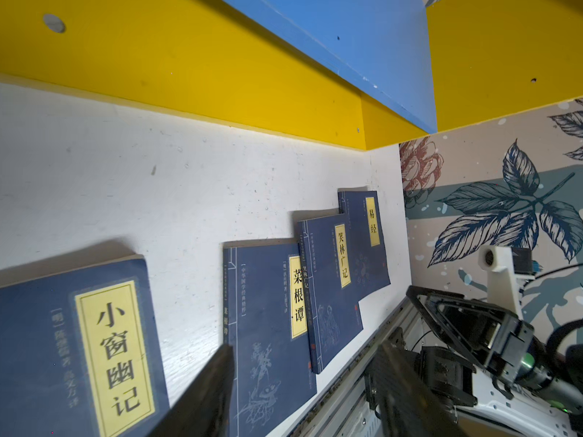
<question>What distance separates the point at (82, 52) from the camera? Give it in meters. Digits only.</question>
<answer>0.167</answer>
<question>What is the distance between the point at (126, 18) and the point at (561, 165), measured point to point? Give it in meters. Digits only.</question>
<answer>0.807</answer>
<question>The point at (82, 337) to the point at (82, 52), how far? Give it in meters. Digits only.</question>
<answer>0.171</answer>
<question>how far apart the point at (582, 86) and the point at (366, 67)
Give it in meters. Digits only.</question>
<answer>0.337</answer>
<question>How far does the point at (561, 165) lie from the point of view of this shot? Give it in meters. Digits only.</question>
<answer>0.520</answer>
